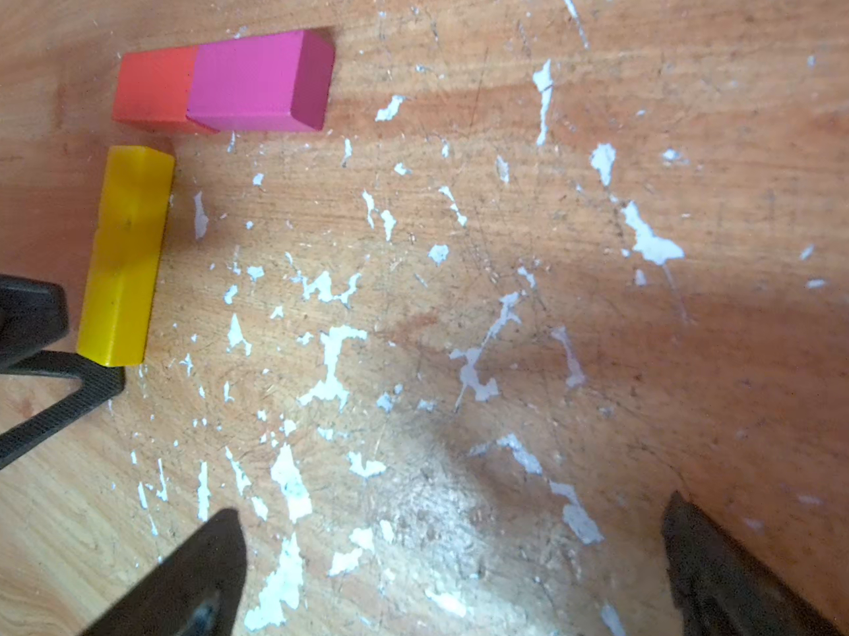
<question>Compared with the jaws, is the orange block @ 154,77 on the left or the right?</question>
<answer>left</answer>
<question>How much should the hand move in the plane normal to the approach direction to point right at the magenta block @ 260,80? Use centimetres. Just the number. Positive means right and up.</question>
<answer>-7.2, 7.6</answer>
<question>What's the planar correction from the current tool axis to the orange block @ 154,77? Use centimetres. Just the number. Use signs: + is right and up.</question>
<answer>-13.3, 7.5</answer>
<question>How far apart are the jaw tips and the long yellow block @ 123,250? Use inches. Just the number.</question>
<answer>7.3</answer>
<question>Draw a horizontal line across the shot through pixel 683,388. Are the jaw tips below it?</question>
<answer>yes</answer>
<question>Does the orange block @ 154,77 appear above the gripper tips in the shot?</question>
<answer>yes</answer>
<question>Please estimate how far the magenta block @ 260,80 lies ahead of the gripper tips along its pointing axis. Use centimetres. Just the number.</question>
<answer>10.9</answer>
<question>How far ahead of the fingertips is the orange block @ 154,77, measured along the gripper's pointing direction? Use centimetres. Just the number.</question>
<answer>14.6</answer>
